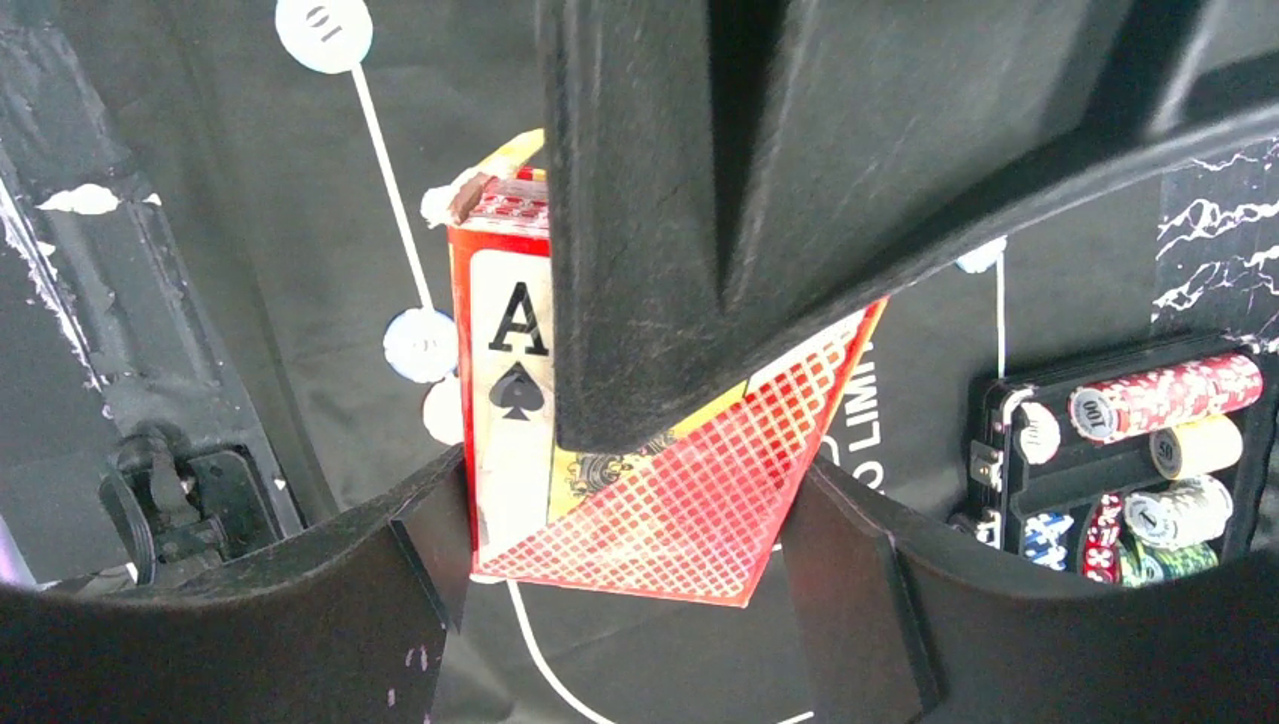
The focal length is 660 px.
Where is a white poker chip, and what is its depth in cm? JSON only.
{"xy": [420, 340], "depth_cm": 34.3}
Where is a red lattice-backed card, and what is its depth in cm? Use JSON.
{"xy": [650, 521], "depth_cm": 12.8}
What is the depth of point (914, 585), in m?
0.08
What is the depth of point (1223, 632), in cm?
4.0
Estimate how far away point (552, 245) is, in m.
0.08
